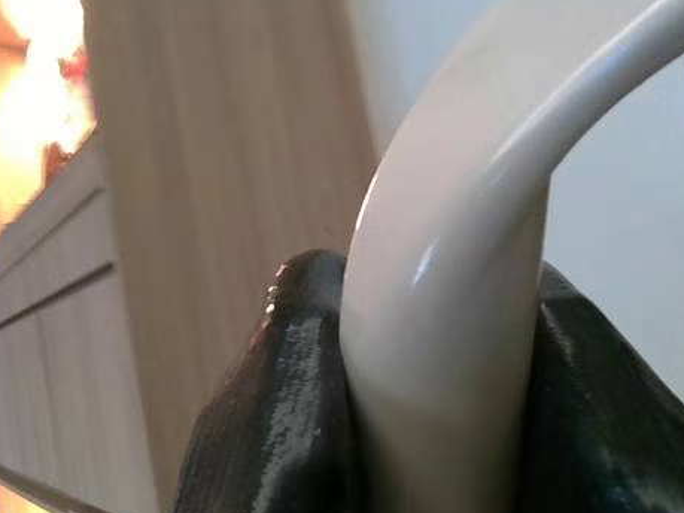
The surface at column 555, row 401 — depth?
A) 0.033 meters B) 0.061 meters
B
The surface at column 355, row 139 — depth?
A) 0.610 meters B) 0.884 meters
B
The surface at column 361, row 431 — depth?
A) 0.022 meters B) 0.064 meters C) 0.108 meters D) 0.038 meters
B
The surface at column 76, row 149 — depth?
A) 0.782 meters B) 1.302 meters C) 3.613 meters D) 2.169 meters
A
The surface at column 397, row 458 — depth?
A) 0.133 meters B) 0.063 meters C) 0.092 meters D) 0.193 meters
B
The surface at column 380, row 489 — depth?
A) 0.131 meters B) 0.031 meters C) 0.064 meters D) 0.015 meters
C
